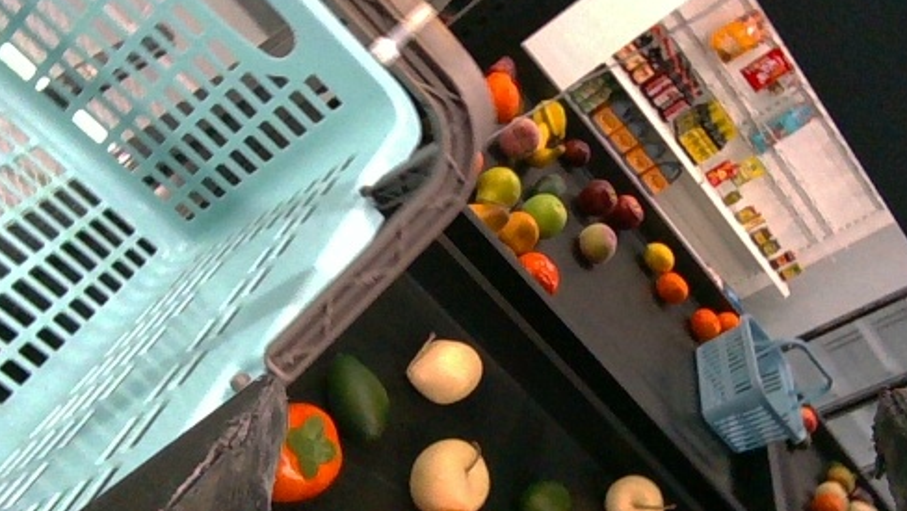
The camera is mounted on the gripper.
How far forward along the tool axis does the teal basket at x=86, y=149 sit relative to the gripper's fingertips? [meters]
=> Approx. 0.341 m.
Which way should I jog the tool to line it up with the teal basket at x=86, y=149, left or right?
=> Left.
